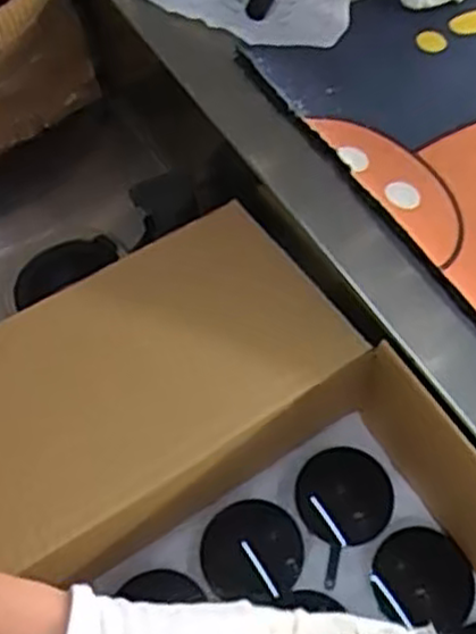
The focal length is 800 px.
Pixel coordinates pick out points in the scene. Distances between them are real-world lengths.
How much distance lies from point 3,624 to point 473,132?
373 millimetres

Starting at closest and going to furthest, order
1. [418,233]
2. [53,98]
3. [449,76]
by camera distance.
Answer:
[418,233]
[449,76]
[53,98]

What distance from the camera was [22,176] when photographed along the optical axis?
668 millimetres

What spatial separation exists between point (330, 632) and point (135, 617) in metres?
0.08

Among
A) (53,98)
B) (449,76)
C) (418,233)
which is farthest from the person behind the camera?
(53,98)

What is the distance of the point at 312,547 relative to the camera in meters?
0.48

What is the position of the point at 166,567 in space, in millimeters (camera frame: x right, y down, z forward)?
(-41, 145, 489)

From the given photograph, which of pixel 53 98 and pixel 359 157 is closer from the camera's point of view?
pixel 359 157

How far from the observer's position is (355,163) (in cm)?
47.6

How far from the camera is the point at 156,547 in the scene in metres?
0.48

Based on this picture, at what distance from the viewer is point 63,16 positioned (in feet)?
2.09

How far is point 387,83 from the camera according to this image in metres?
0.51

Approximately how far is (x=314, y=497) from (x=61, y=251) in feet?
0.80

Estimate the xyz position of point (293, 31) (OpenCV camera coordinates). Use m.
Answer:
(0.037, -0.190, 0.521)

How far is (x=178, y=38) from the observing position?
554 millimetres

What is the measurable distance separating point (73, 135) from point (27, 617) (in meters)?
0.44

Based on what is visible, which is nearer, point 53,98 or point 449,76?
point 449,76

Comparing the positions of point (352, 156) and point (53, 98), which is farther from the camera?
point (53, 98)

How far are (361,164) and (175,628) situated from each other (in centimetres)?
27.4

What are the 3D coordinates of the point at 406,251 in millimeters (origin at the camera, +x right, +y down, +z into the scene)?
(96, -37, 453)

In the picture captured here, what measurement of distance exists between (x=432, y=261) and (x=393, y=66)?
0.525ft

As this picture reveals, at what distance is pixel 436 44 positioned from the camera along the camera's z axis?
54.1 cm

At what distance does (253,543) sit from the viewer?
20.77 inches
